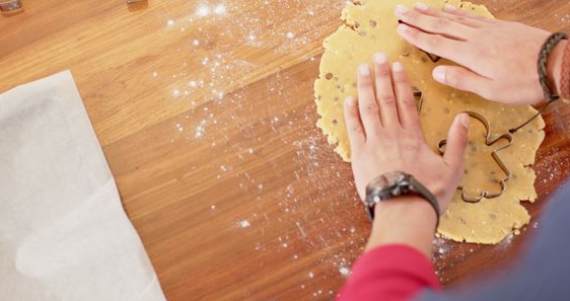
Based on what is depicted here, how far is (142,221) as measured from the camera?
89cm

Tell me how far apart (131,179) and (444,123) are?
1.76ft

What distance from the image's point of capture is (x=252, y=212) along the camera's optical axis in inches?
34.9

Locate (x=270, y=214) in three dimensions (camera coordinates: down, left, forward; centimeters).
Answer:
(10, 2, 88)

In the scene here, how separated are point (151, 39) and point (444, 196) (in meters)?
0.59

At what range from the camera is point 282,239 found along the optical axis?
87 centimetres

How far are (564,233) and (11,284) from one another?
0.80 metres

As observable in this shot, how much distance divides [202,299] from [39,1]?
2.16 feet

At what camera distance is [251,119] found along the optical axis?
0.95 m

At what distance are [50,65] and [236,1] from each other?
1.19 feet

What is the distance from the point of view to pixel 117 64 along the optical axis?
1.00m

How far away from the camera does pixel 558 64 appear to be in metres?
0.86

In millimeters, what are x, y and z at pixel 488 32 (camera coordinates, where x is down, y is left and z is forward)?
(-195, -336, 909)

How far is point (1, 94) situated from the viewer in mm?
970

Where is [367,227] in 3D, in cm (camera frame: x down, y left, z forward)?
(12, -13, 86)

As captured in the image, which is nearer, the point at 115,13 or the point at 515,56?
the point at 515,56

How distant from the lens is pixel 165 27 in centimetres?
102

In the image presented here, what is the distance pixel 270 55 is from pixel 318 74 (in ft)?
0.32

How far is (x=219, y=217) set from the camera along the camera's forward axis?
887 mm
